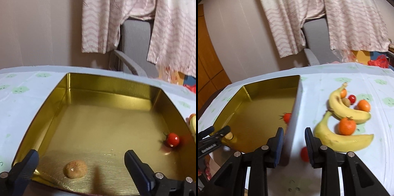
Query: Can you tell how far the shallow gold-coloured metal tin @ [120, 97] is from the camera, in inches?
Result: ~13.0 inches
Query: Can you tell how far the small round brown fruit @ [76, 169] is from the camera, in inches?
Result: ~4.9 inches
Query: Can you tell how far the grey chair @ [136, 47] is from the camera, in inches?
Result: ~36.8 inches
